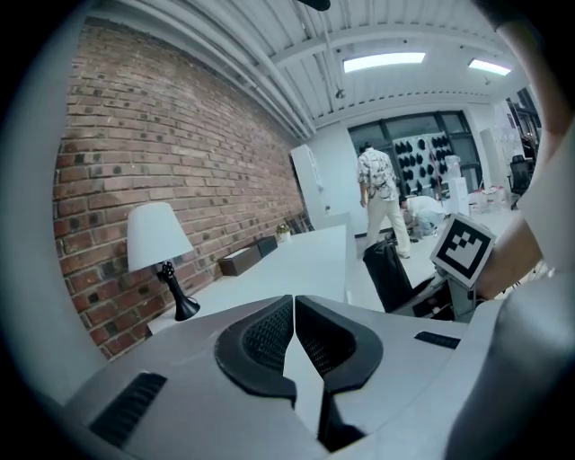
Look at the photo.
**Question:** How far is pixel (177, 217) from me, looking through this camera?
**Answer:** 1.6 ft

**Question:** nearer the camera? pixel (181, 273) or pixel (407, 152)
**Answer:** pixel (181, 273)

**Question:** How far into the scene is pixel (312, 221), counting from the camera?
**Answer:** 6.7 ft

